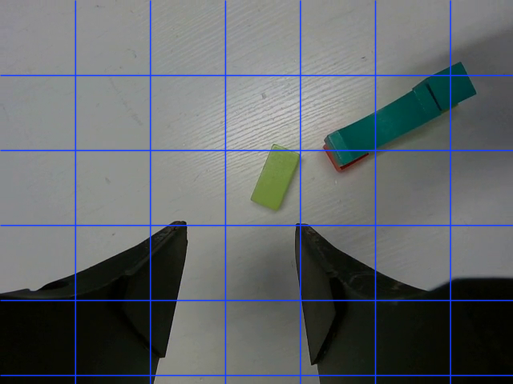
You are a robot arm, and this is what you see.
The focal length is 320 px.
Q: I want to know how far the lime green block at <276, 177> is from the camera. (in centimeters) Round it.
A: 26 centimeters
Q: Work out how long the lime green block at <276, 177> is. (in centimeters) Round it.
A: 5 centimeters
